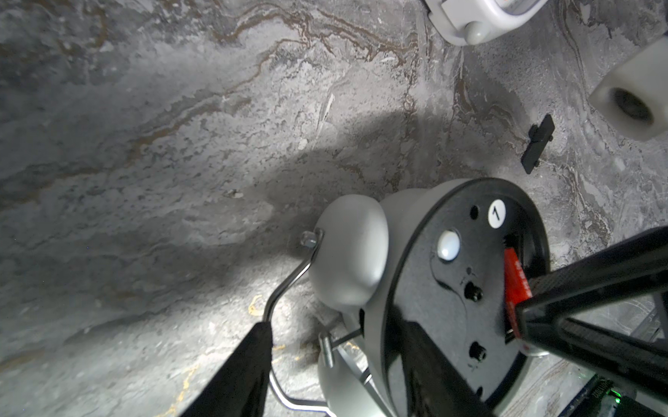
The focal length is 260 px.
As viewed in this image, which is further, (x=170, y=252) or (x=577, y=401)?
(x=577, y=401)

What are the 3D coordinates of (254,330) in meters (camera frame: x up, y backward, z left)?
(-0.039, -0.089, 0.027)

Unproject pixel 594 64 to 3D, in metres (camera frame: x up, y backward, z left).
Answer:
(0.139, -0.252, -0.270)

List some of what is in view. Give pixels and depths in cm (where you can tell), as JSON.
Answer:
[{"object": "small black compartment lid", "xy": [537, 148], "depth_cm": 21.9}, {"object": "wire handle", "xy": [290, 278]}]

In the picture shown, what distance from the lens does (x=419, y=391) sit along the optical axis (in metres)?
0.081

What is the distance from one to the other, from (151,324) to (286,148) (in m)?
0.092

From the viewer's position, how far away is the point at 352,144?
14.2 cm

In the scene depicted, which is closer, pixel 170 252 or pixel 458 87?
pixel 170 252

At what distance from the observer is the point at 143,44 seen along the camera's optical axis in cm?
9.8

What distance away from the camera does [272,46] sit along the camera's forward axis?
0.387 ft

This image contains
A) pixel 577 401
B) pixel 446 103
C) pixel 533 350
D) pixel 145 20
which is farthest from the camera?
pixel 577 401

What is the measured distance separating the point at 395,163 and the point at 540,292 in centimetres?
9.6

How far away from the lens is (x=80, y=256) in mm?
98

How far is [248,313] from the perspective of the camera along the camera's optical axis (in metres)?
0.128

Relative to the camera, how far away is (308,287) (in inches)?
5.51

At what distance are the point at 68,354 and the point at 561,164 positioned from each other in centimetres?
36.2

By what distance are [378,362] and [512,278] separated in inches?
3.23

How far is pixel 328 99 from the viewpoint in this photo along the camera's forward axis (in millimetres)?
133
